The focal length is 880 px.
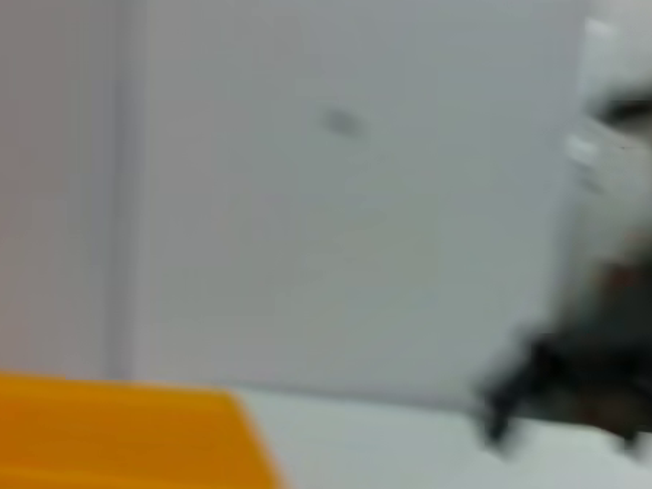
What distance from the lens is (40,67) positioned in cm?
69.8

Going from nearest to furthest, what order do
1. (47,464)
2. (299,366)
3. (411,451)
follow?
(47,464) → (411,451) → (299,366)

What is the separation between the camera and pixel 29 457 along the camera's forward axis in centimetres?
53.7

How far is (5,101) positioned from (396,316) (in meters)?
0.38

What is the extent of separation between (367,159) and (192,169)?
165mm

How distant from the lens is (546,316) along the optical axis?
80.0 cm

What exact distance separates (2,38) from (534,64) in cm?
41.8

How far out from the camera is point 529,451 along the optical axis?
734 millimetres

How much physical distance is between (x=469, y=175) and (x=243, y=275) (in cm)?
23.2

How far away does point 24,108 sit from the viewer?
680 millimetres

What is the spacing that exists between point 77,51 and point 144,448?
37.2 cm

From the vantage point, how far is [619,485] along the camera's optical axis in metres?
0.68

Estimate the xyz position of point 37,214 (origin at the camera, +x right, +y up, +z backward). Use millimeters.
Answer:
(-231, 24, -716)

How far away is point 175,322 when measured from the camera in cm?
86.8

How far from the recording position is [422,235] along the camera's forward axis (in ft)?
2.62

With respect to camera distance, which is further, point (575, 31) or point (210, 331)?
point (210, 331)

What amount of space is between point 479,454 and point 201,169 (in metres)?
0.36

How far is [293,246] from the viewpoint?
82.6 cm

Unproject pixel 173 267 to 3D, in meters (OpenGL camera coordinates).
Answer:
(-0.147, -0.022, -0.856)

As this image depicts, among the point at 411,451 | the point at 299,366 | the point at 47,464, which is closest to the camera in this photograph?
the point at 47,464

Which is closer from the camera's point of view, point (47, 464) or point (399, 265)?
point (47, 464)

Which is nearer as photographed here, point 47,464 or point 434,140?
point 47,464

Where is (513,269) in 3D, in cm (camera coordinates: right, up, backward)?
(16.7, -2.3, -79.2)
